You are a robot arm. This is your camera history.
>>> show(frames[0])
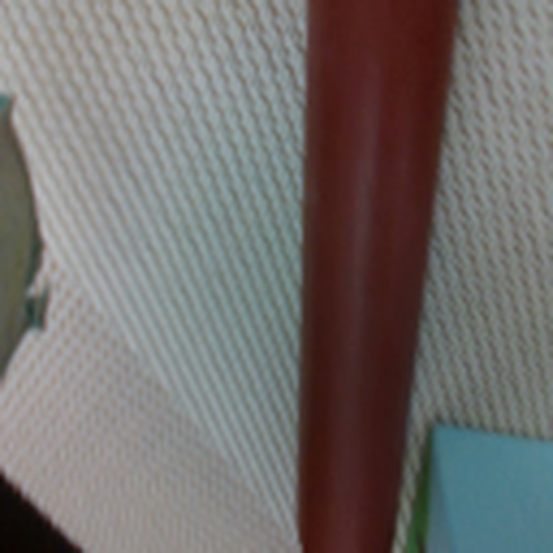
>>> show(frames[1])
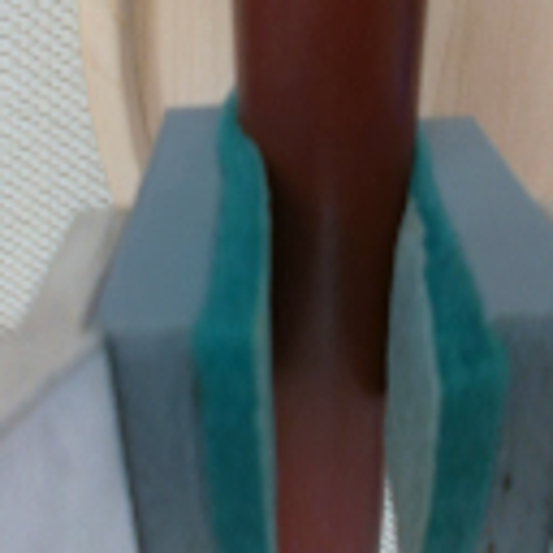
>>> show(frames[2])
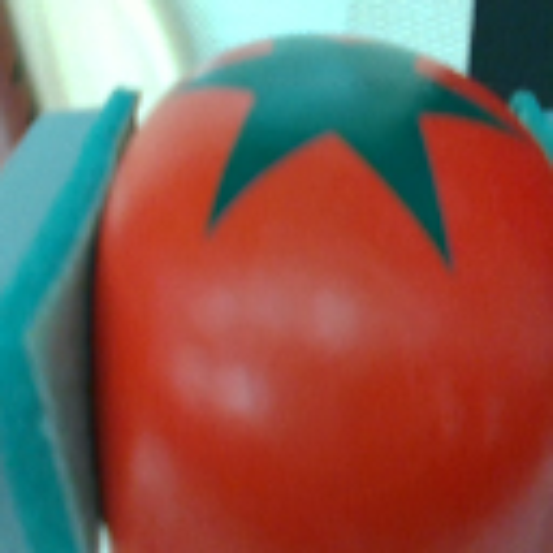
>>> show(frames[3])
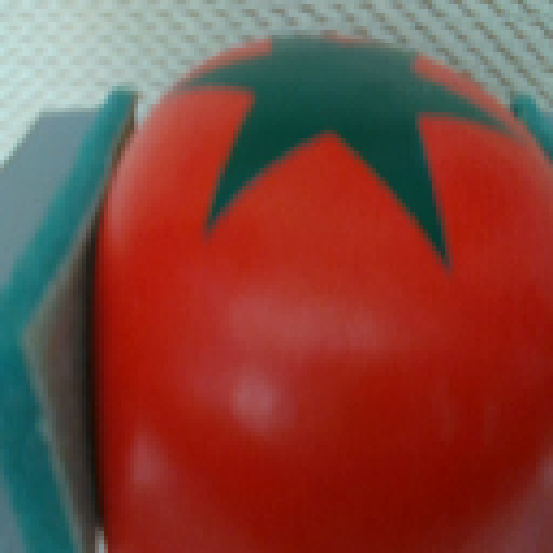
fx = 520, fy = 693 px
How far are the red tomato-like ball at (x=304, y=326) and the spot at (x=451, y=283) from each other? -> approximately 0.015 m
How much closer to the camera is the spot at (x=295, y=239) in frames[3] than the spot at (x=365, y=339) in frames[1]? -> 0.028 m
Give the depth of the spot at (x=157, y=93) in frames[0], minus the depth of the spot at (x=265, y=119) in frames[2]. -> 0.036 m
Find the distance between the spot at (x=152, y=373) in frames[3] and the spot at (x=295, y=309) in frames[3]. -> approximately 0.016 m
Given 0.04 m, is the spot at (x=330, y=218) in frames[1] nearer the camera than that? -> no
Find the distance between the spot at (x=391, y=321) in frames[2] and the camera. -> approximately 0.048 m
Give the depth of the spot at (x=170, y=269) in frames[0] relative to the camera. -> approximately 0.104 m
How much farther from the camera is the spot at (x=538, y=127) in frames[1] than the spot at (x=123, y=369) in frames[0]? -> 0.020 m
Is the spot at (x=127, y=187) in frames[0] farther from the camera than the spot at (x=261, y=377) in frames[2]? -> yes
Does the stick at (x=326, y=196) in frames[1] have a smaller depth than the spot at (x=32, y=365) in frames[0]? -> yes
